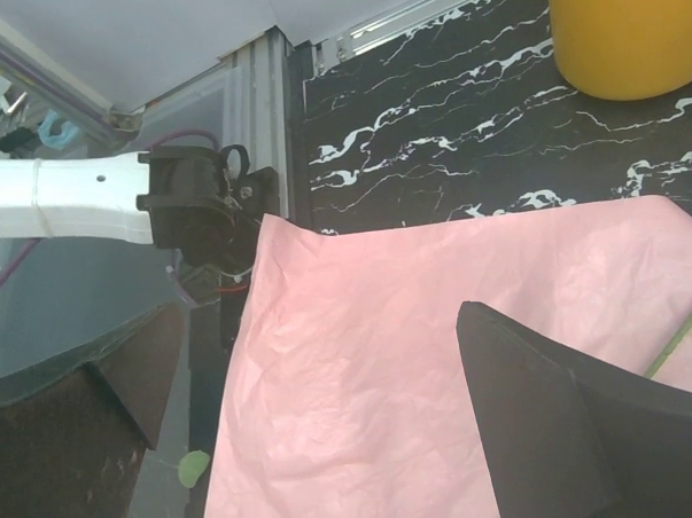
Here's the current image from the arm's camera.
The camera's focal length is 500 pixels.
Input: How much left-right adjustment before the fingers are lined up with the yellow vase?
A. right 21.1 cm
B. left 21.1 cm
Output: A.
Input: Robot, how far forward along the tool axis is the yellow vase from your fingertips?
A. 13.0 cm
B. 23.4 cm
C. 7.2 cm
Output: B.
